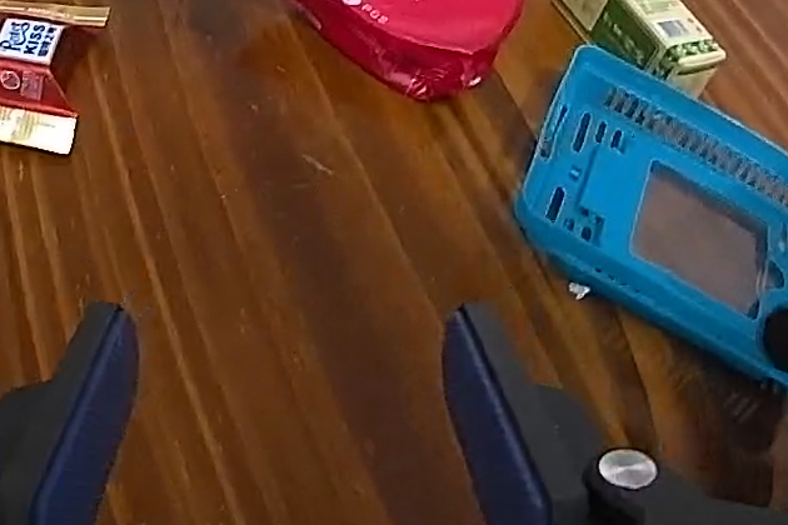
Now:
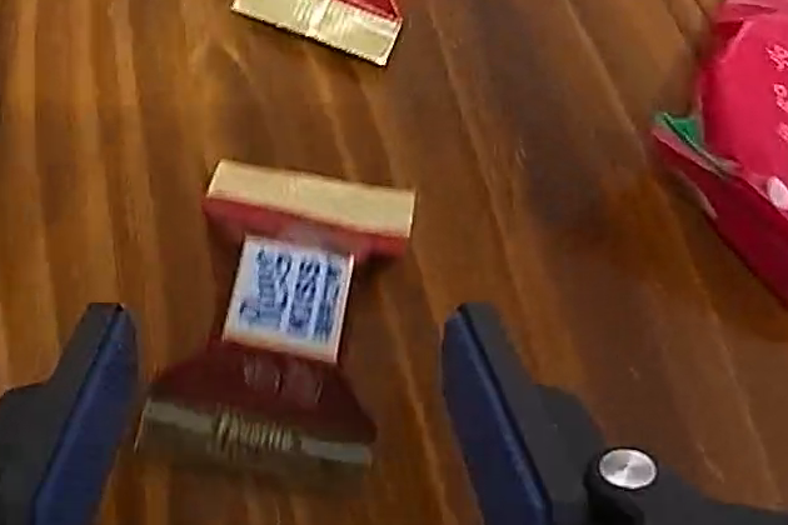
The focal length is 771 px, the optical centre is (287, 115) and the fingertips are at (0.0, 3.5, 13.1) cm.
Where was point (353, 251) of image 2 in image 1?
[64, 24]
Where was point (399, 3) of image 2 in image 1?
out of view
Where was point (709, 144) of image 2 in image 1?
out of view
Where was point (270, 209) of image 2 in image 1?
[24, 13]
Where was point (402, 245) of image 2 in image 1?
[95, 30]
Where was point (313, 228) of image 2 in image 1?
[44, 18]
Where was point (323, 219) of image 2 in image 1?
[51, 16]
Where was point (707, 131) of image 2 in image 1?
out of view
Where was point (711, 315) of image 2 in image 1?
[324, 96]
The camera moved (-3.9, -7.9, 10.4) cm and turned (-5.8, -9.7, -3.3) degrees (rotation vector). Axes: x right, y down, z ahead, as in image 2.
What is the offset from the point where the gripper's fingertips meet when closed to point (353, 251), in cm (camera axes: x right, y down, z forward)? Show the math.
Same point in image 1: (64, 24)
Lens distortion: small
Corrected for the turn = (64, 24) rotated by (5.8, 9.7, 3.3) degrees = (205, -61)
Parallax in y = -61 - 251 = -312 px
Pixels from centre = -61 - 115 = -176 px
Depth = (focal length * move down - pixels from centre * move ahead) / parallax = (771 * (-7.9) - (-176) * 10.4) / (-312) = (-6090.9 - (-1830.4)) / (-312) = -4260.5 / (-312) = 13.7 cm
Right of the camera = (x - centre x) * depth / focal length = (353 - 287) * 13.7 / 771 = 1.2 cm
Down from the camera = (y - centre y) * depth / focal length = (251 - 115) * 13.7 / 771 = 2.4 cm
From the fingertips = (right, down, depth) - fingertips = (1.2, 2.4, 13.7) - (0.0, 3.5, 13.1) = (1.2, -1.1, 0.6) cm
Is that point where the fingertips would close? maybe
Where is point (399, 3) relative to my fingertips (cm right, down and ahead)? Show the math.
Same point in image 1: out of view, so can't triangulate
Depth ≈ 19.3 cm
Right of the camera = (x - centre x) * depth / focal length = (399 - 287) * 19.3 / 771 = 2.8 cm
Down from the camera = (y - centre y) * depth / focal length = (3 - 115) * 19.3 / 771 = -2.8 cm
From the fingertips = (right, down, depth) - fingertips = (2.8, -2.8, 19.3) - (0.0, 3.5, 13.1) = (2.8, -6.3, 6.2) cm
Is that point where the fingertips would close? no
